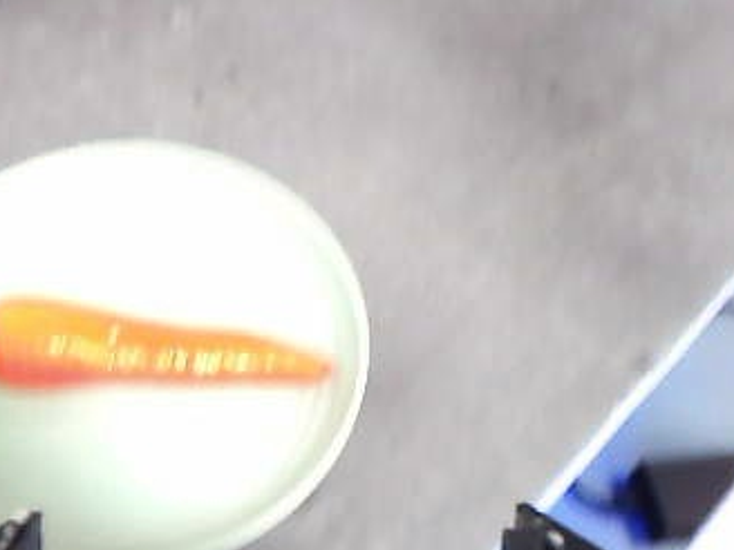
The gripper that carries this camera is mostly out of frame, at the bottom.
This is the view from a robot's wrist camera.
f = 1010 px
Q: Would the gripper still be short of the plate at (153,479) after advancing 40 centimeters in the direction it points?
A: no
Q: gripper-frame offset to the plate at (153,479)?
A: left by 4.9 centimeters, then down by 12.4 centimeters, then forward by 24.5 centimeters
